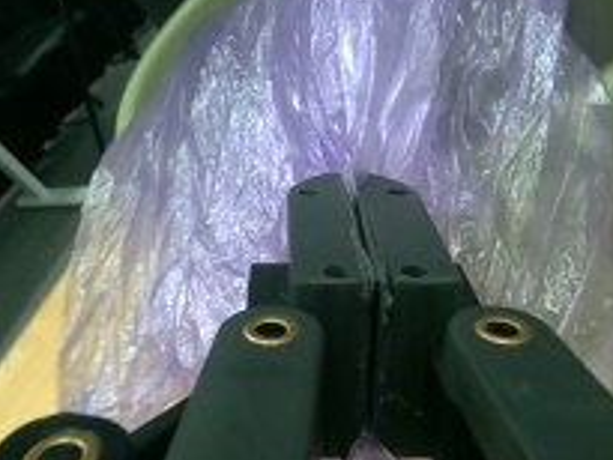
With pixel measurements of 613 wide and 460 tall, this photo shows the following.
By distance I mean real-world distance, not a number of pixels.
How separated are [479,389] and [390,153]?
0.055 metres

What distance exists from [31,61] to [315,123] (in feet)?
6.441

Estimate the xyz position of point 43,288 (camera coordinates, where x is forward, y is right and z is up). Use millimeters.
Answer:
(1807, -739, -163)

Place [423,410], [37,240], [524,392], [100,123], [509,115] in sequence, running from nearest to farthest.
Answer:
1. [524,392]
2. [423,410]
3. [509,115]
4. [37,240]
5. [100,123]

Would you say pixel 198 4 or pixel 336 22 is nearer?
pixel 336 22

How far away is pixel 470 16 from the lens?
0.421 ft

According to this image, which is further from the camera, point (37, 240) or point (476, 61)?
point (37, 240)

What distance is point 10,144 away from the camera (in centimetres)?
216.8

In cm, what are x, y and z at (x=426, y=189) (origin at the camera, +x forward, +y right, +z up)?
(10.9, 2.0, 0.7)

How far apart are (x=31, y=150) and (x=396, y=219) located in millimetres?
2370

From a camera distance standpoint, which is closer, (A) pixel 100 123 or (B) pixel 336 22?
(B) pixel 336 22

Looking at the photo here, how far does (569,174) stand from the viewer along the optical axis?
0.113 metres

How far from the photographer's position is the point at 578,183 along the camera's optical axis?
11.3 cm

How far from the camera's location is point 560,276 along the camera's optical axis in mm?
104

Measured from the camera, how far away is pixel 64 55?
87.88 inches

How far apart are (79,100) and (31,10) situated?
35.1 centimetres

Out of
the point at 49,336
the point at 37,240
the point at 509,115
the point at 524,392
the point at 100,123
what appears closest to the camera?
the point at 524,392

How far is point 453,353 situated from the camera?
0.242ft

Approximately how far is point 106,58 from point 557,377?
96.90 inches

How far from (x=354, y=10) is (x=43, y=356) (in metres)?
0.458

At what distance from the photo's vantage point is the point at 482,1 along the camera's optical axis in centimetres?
13.1

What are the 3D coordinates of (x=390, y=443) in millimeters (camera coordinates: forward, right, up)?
(88, 11, -29)

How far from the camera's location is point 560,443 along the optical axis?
5.7 centimetres
